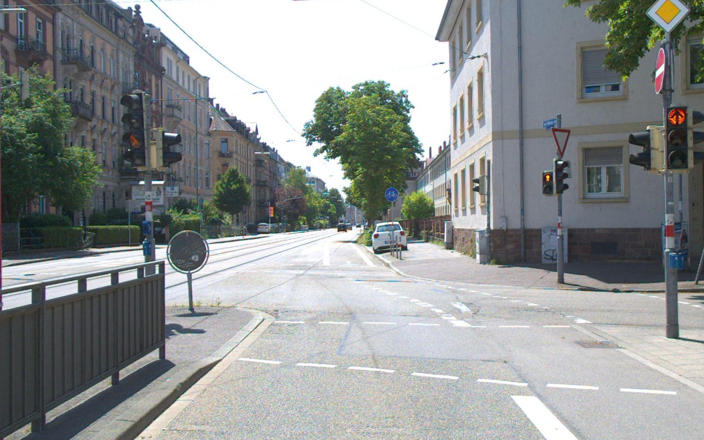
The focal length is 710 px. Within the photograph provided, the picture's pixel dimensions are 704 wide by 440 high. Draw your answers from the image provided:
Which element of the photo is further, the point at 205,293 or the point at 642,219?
the point at 642,219

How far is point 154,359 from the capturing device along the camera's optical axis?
25.2 ft

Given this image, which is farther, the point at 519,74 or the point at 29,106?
the point at 29,106

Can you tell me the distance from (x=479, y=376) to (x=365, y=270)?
54.9ft

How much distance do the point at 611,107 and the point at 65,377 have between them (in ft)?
65.4

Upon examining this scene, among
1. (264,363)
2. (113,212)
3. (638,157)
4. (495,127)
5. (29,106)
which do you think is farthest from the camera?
(113,212)

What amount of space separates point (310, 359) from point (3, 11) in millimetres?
4942

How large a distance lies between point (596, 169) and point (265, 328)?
50.2 ft

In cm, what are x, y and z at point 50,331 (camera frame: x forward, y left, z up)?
(493, 205, -72)

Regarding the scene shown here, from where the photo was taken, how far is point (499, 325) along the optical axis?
35.9 feet

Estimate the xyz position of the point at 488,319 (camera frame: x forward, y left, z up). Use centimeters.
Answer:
(1166, -226, -156)

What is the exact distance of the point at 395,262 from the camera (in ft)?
89.6

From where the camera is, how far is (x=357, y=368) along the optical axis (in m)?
7.63

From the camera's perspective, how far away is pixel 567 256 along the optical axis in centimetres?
2201

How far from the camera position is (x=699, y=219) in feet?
69.2

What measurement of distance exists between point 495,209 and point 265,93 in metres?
8.60

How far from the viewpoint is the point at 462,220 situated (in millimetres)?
31258

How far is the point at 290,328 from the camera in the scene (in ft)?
34.3

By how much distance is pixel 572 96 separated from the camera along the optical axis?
22275 millimetres

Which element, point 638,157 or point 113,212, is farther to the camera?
point 113,212

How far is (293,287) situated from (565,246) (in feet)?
31.0

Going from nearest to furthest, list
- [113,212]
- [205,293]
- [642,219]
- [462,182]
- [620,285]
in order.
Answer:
[205,293]
[620,285]
[642,219]
[462,182]
[113,212]

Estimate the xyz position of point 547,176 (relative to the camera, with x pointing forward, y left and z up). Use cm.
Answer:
(1905, -528, 112)
